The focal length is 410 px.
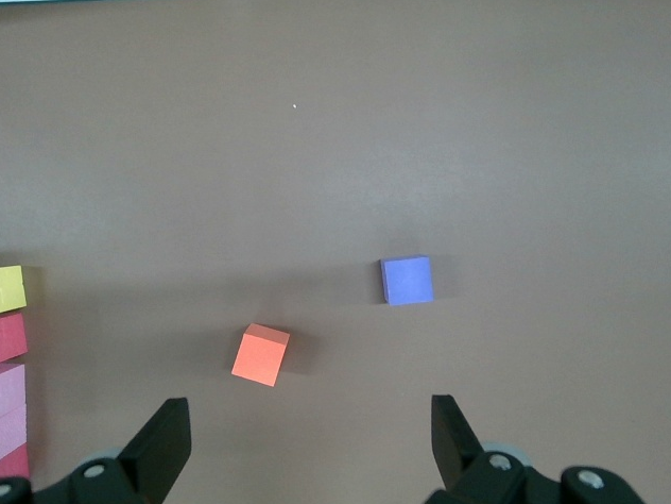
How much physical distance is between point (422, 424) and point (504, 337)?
0.592 ft

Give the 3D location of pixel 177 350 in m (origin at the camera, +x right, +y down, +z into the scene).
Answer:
(-0.236, 0.147, 0.613)

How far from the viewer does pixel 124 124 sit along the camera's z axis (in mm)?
594

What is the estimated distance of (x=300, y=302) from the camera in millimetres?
607

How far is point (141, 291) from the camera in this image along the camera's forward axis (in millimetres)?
608

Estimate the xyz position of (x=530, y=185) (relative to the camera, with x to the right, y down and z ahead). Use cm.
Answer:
(28.3, -9.6, 59.2)

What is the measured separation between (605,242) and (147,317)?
0.69 meters

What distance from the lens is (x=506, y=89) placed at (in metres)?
0.58

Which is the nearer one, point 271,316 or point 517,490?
point 517,490

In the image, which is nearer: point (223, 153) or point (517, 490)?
point (517, 490)

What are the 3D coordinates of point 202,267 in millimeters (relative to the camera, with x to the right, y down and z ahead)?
(-196, 23, 605)

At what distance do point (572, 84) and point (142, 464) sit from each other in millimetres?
681

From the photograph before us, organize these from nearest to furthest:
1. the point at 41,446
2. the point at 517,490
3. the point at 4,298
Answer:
the point at 517,490 < the point at 4,298 < the point at 41,446

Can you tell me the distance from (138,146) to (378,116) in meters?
0.35

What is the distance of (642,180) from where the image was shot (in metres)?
0.59

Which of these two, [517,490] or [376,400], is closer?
[517,490]

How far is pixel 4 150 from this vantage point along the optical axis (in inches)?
23.55

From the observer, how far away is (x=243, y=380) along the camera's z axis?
61.4cm

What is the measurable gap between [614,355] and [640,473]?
0.19 metres

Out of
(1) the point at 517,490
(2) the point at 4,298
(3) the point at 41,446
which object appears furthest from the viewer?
(3) the point at 41,446

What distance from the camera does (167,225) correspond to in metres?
0.60

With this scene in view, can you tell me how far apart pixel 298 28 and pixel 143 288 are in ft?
1.44

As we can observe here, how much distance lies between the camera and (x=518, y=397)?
611 mm
